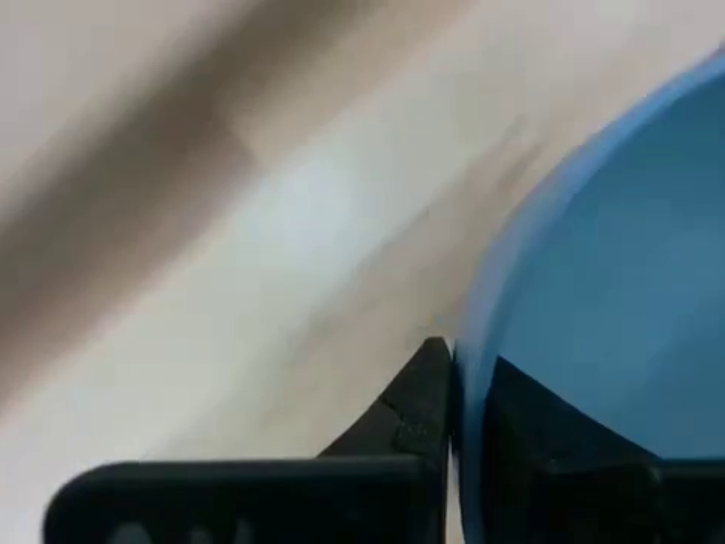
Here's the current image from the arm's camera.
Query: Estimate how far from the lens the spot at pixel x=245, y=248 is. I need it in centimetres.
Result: 17.8 cm
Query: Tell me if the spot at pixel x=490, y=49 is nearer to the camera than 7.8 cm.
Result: no
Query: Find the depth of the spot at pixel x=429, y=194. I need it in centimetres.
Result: 17.6 cm
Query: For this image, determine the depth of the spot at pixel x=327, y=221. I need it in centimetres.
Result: 17.7 cm
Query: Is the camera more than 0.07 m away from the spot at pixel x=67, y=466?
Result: yes
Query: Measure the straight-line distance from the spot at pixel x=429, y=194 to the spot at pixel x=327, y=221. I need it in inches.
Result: 1.5 in
